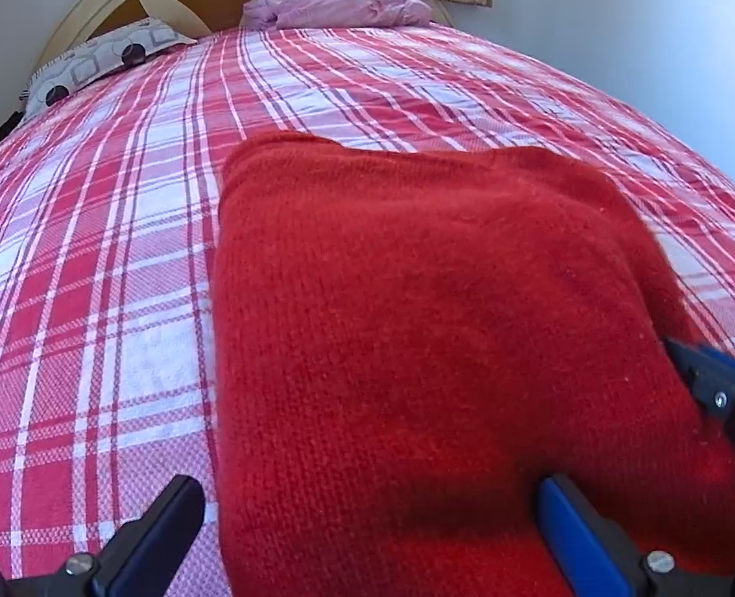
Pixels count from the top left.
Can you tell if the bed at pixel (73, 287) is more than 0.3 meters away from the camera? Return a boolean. False
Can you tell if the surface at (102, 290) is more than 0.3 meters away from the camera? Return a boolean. False
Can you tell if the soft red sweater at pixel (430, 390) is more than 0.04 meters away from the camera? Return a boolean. True
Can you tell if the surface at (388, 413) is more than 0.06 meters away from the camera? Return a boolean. True
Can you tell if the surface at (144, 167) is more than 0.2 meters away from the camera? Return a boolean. True
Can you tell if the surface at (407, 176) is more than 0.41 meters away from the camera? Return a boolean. False
